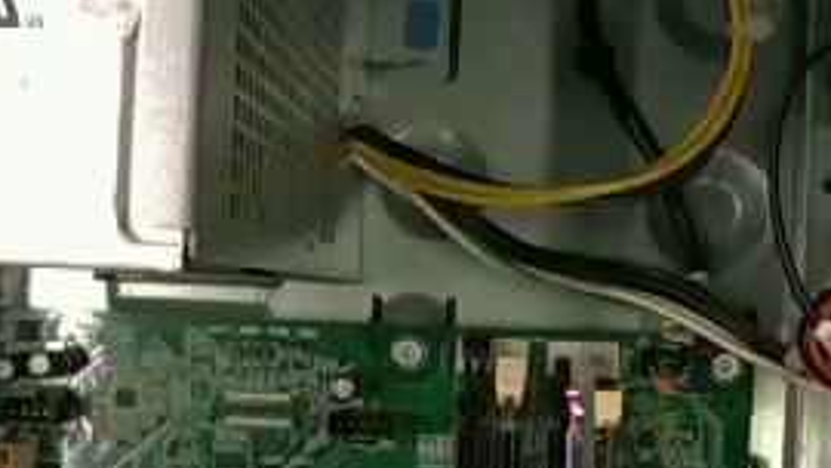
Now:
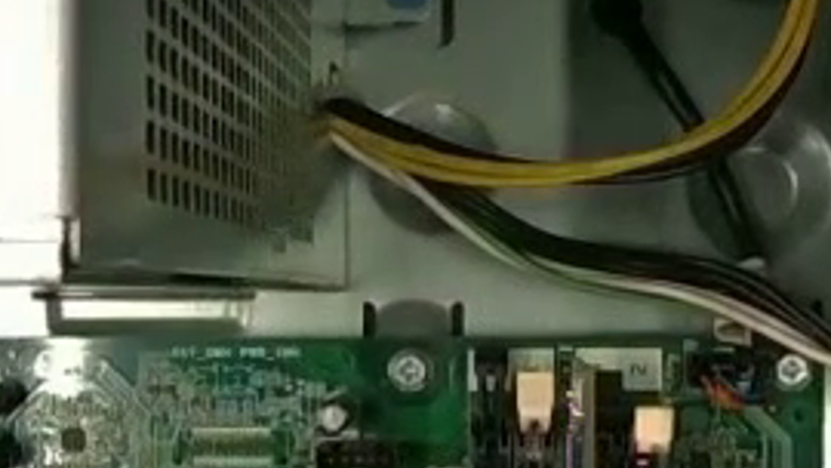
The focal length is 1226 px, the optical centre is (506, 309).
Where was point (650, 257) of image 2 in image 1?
[612, 267]
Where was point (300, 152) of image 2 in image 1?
[328, 170]
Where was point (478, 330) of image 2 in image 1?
[466, 322]
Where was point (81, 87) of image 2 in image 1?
[199, 142]
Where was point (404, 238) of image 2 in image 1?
[407, 241]
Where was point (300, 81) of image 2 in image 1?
[330, 113]
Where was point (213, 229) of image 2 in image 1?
[269, 234]
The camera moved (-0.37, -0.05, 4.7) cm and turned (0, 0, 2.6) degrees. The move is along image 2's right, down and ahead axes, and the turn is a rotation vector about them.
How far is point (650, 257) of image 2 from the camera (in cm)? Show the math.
In image 1: (612, 267)
Lens distortion: small
Corrected for the turn = (612, 267) rotated by (0, 0, -2.6) degrees = (610, 262)
Parallax in x = 610 - 650 = -40 px
Pixels from centre = 610 - 506 = 104 px
Depth = (focal length × move right - pixels from centre × move ahead) / parallax = (1226 × (-0.37) - 104 × 4.7) / (-40) = (-453.62 - 488.8) / (-40) = -942.42 / (-40) = 23.6 cm
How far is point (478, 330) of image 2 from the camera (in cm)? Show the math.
In image 1: (466, 322)
Lens distortion: small
Corrected for the turn = (466, 322) rotated by (0, 0, -2.6) degrees = (467, 324)
Parallax in x = 467 - 478 = -11 px
Pixels from centre = 467 - 506 = -39 px
Depth = (focal length × move right - pixels from centre × move ahead) / parallax = (1226 × (-0.37) - (-39) × 4.7) / (-11) = (-453.62 - (-183.3)) / (-11) = -270.32 / (-11) = 24.6 cm
